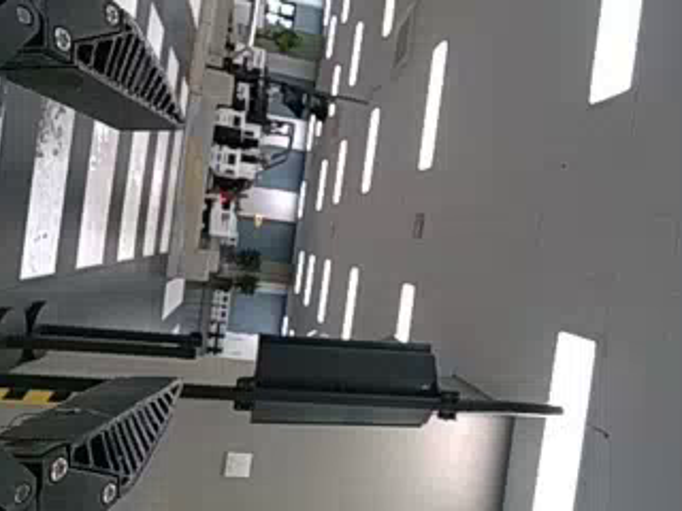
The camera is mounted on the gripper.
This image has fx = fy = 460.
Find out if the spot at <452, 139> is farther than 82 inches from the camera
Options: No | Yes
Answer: Yes
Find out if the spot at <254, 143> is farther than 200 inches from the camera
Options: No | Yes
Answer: Yes
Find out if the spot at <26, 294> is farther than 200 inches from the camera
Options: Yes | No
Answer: No
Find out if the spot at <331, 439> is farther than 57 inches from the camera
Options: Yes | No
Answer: Yes
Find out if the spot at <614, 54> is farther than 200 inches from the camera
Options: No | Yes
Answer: No
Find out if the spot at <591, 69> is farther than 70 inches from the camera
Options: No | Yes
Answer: Yes
